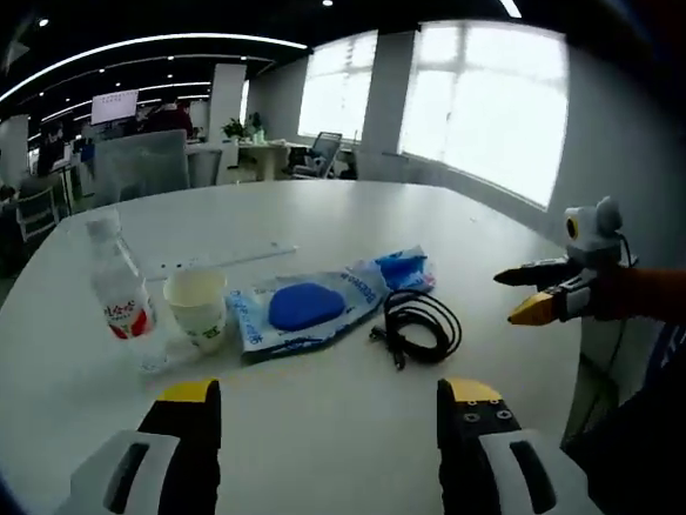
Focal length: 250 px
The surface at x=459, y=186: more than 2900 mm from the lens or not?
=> no
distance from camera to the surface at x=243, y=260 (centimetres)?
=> It's roughly 43.3 cm from the lens.
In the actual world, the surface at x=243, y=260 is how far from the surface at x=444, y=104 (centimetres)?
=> Just about 262.1 cm.
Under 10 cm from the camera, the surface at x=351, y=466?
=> no
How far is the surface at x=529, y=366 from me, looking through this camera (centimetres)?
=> It's roughly 27.3 cm from the lens.
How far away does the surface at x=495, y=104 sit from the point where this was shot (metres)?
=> The depth is 1.649 m.
